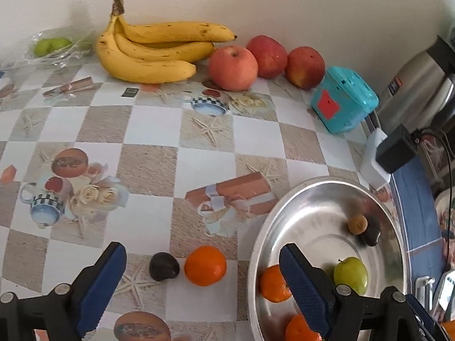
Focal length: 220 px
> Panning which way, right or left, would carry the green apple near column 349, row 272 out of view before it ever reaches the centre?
Left
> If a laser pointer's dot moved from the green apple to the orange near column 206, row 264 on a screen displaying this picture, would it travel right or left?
Left
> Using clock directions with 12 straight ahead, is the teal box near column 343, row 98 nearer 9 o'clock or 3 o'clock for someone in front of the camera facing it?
9 o'clock
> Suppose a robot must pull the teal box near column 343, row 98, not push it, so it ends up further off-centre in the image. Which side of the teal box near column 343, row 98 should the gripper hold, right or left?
Right
